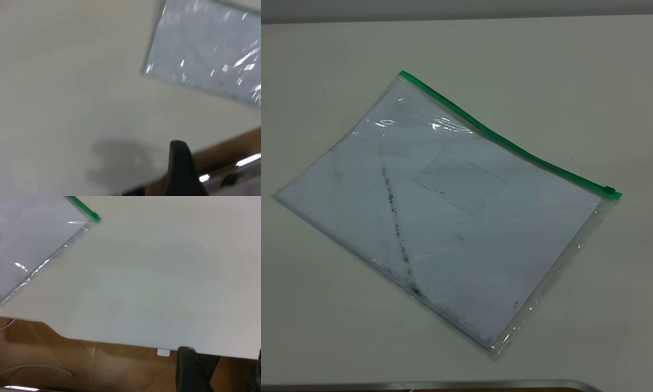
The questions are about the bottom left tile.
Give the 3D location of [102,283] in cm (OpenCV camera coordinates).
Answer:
(-4.5, -2.3, 44.5)

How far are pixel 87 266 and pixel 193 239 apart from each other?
201 mm

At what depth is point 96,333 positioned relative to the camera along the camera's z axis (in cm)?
42.7

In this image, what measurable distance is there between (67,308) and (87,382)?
0.897m

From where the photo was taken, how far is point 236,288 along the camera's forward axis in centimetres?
44.6

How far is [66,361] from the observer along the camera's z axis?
1243 millimetres

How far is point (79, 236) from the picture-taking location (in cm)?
46.3

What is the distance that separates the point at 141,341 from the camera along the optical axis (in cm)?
42.5

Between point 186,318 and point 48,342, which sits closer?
point 186,318

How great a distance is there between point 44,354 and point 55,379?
0.137 meters

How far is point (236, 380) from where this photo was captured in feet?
3.976

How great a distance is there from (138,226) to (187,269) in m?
0.121

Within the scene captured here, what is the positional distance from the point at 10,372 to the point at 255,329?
3.872ft

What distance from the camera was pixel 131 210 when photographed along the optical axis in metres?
0.474

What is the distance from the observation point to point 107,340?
0.425 m

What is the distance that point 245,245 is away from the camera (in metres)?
0.463

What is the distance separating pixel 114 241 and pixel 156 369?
3.048 feet

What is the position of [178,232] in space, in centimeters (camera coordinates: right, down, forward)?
(9.5, -12.0, 46.7)

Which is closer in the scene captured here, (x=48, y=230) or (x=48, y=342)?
(x=48, y=230)

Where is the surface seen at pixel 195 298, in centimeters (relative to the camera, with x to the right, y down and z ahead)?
(11.9, 0.4, 44.2)
